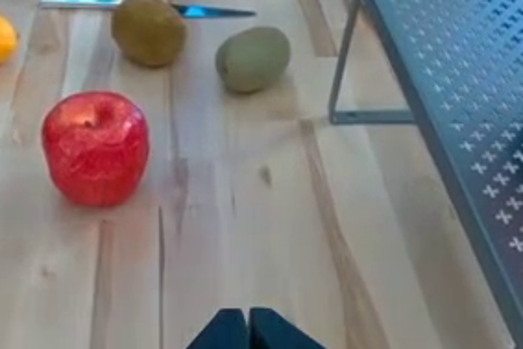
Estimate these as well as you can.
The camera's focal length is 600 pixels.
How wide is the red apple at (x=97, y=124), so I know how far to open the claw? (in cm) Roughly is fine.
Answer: 7
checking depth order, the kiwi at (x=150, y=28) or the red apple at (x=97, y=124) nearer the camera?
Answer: red apple
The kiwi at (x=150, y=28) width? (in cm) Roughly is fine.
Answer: 7
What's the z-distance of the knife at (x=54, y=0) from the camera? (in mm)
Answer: 647
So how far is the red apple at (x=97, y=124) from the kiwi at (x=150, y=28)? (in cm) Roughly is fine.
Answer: 17
